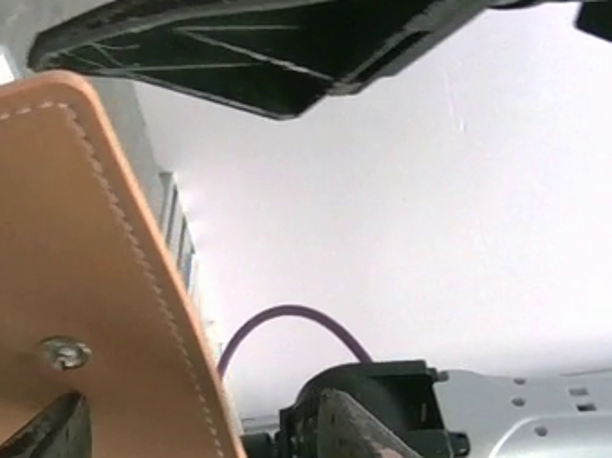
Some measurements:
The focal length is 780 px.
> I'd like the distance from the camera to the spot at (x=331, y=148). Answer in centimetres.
Roughly 64.2 centimetres
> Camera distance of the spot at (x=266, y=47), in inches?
Roughly 8.3 inches
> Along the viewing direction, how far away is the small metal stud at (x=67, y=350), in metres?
Roughly 0.125 metres
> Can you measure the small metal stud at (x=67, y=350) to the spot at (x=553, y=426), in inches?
Roughly 11.4 inches
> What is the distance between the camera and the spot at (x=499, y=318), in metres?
Roughly 0.733 metres
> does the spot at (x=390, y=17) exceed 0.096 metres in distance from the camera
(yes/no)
Yes
